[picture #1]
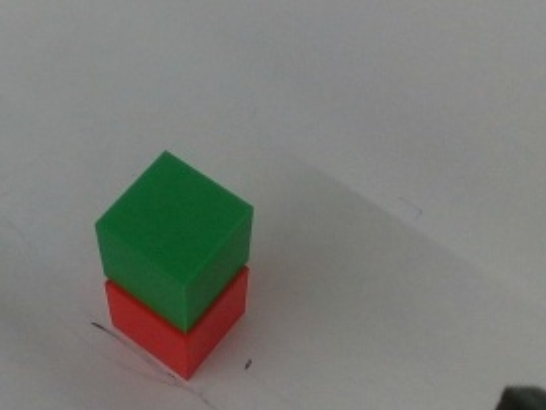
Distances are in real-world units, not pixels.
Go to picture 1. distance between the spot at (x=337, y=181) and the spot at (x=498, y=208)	4 inches.
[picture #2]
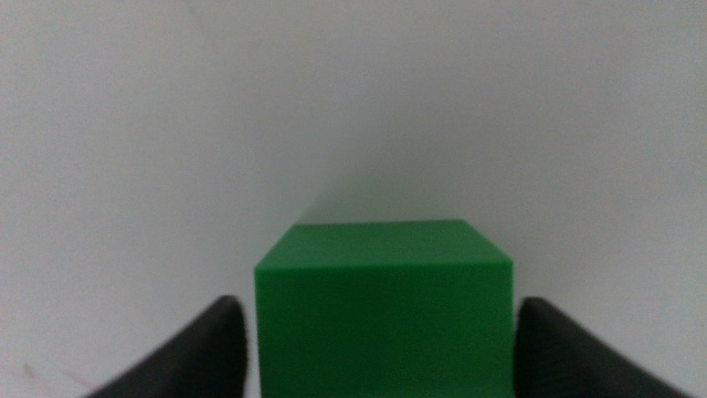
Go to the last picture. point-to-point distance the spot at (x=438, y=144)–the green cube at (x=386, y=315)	3 inches.
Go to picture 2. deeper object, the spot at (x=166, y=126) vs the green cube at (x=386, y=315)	The spot at (x=166, y=126).
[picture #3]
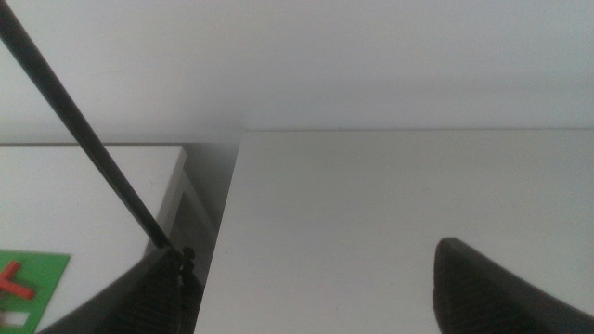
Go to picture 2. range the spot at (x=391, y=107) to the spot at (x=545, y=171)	2 inches.
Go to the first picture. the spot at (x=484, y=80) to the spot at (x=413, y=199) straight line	4 inches.
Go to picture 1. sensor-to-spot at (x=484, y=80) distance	23 inches.
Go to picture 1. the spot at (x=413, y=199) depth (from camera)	21 inches.
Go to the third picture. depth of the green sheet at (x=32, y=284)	22 inches.
